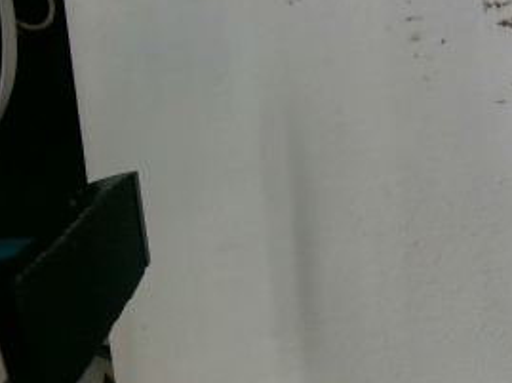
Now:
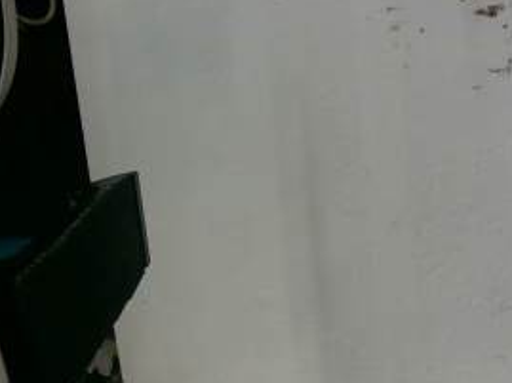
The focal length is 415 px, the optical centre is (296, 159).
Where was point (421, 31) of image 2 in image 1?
[443, 42]
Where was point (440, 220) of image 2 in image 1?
[462, 241]
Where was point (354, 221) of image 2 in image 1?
[372, 242]
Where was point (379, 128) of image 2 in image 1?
[398, 143]
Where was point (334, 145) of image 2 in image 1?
[350, 161]
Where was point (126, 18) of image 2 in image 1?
[132, 24]
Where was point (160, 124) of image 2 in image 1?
[166, 137]
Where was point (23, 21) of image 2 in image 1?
[22, 27]
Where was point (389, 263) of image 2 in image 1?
[408, 287]
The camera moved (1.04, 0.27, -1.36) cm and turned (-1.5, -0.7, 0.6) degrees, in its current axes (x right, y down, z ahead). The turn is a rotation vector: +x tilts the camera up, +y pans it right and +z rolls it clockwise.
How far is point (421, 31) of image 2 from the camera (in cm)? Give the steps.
Same point in image 1: (443, 42)
Lens distortion: small
Corrected for the turn = (443, 42) rotated by (1.5, 0.7, -0.6) degrees = (449, 28)
Shift in x = 449 − 421 = 28 px
Pixels from centre = 449 − 296 = 153 px
Depth = (focal length × move right − pixels from centre × move ahead) ÷ shift = (415 × 1.04 − 153 × (-1.36)) ÷ 28 = (431.6 − (-208.08)) ÷ 28 = 639.68 ÷ 28 = 22.8 cm
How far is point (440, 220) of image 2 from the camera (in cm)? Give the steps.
Same point in image 1: (462, 241)
Lens distortion: small
Corrected for the turn = (462, 241) rotated by (1.5, 0.7, -0.6) degrees = (468, 228)
Shift in x = 468 − 440 = 28 px
Pixels from centre = 468 − 296 = 172 px
Depth = (focal length × move right − pixels from centre × move ahead) ÷ shift = (415 × 1.04 − 172 × (-1.36)) ÷ 28 = (431.6 − (-233.92)) ÷ 28 = 665.52 ÷ 28 = 23.8 cm
